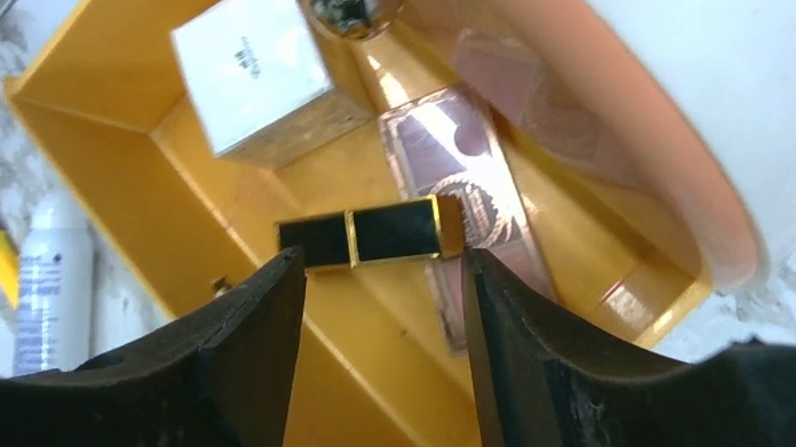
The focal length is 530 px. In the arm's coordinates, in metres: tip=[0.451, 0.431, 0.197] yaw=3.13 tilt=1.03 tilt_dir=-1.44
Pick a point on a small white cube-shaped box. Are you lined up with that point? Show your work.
Small white cube-shaped box: pixel (275, 88)
Spot straight below the gripper: (417, 261)
Error right in the image ≈ -0.049 m
Error up in the image ≈ 0.064 m
Image right, in the arm's axes = (cos(yaw), sin(yaw)) = (cos(3.13), sin(3.13)) = (-1.000, 0.012)
Image up, in the arm's axes = (-sin(yaw), cos(yaw)) = (-0.012, -1.000)
Move = error right × image right + error up × image up = -0.049 × (-1.000, 0.012) + 0.064 × (-0.012, -1.000) = (0.048, -0.065) m
Goal = tip + move = (0.451, 0.431) + (0.048, -0.065) = (0.499, 0.366) m
Distance to move = √(0.048² + (-0.065)²) = 0.081 m
Lined up (within 0.02 m)? 0.081 ≥ 0.02, so no
